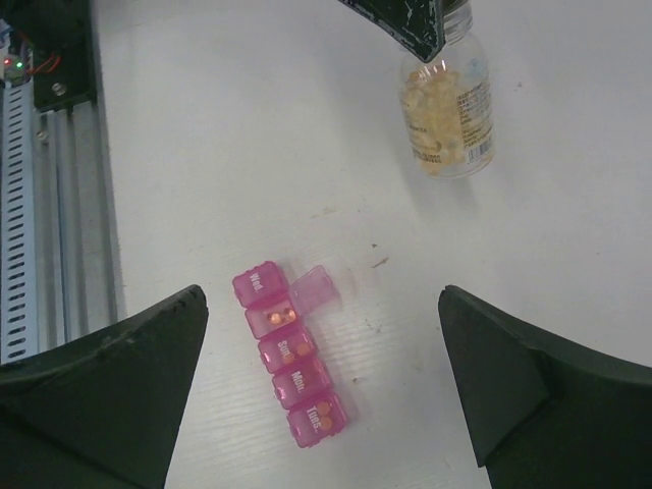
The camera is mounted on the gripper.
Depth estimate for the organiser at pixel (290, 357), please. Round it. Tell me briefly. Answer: Around 30 centimetres.
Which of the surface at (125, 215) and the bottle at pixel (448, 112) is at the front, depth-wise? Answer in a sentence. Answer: The closer one is the bottle at pixel (448, 112).
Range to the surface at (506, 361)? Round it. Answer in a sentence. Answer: The surface at (506, 361) sits about 10 centimetres away.
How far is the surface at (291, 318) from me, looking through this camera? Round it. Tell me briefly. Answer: Approximately 32 centimetres.
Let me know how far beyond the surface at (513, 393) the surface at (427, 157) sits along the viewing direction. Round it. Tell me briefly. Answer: By about 16 centimetres.
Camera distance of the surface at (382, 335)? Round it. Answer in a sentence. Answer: Its depth is about 32 centimetres.
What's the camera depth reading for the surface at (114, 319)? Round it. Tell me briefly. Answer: Depth: 36 centimetres.
